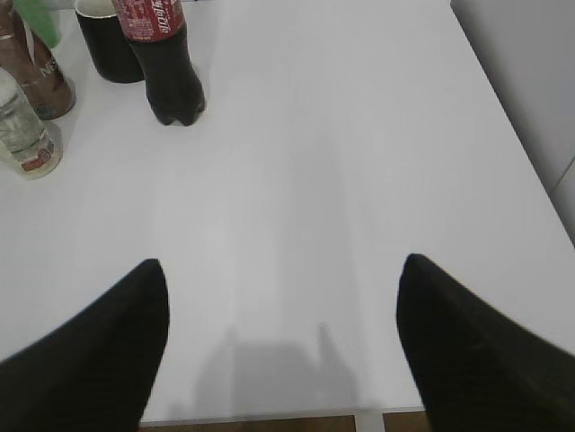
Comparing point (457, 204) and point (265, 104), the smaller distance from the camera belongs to point (457, 204).
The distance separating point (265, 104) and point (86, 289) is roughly 260 mm.
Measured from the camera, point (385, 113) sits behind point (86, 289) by 113 mm.
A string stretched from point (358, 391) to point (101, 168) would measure 317 mm.
